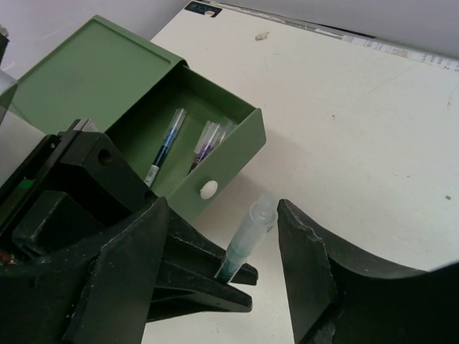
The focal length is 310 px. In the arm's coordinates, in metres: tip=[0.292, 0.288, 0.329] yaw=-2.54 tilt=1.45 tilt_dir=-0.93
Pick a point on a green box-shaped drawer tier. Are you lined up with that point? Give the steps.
Green box-shaped drawer tier: pixel (107, 76)
Where the gripper would land if it went straight down: (291, 304)
Offset right in the picture ~ -0.176 m
Offset up in the picture ~ 0.229 m
Picture right, in the arm's axes = (cos(yaw), sin(yaw)) = (cos(-2.54), sin(-2.54)) = (-0.824, -0.566)
Picture up, in the arm's axes = (-sin(yaw), cos(yaw)) = (0.566, -0.824)
Move = offset right * picture right + offset up * picture up = -0.176 * (-0.824, -0.566) + 0.229 * (0.566, -0.824) = (0.275, -0.089) m
New position = tip + move = (0.292, 0.288) + (0.275, -0.089) = (0.567, 0.199) m
Distance to move = sqrt(0.275**2 + (-0.089)**2) = 0.289 m
Lined up (within 0.02 m)? 0.289 >= 0.02, so no
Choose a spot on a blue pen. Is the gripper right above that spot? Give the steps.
Blue pen: pixel (181, 112)
Where the gripper would land if it went straight down: (291, 304)
Offset right in the picture ~ -0.103 m
Offset up in the picture ~ 0.205 m
Picture right, in the arm's axes = (cos(yaw), sin(yaw)) = (cos(-2.54), sin(-2.54)) = (-0.824, -0.566)
Picture up, in the arm's axes = (-sin(yaw), cos(yaw)) = (0.566, -0.824)
Move = offset right * picture right + offset up * picture up = -0.103 * (-0.824, -0.566) + 0.205 * (0.566, -0.824) = (0.201, -0.111) m
New position = tip + move = (0.292, 0.288) + (0.201, -0.111) = (0.493, 0.177) m
Distance to move = sqrt(0.201**2 + (-0.111)**2) = 0.230 m
Lined up (within 0.02 m)? 0.230 >= 0.02, so no
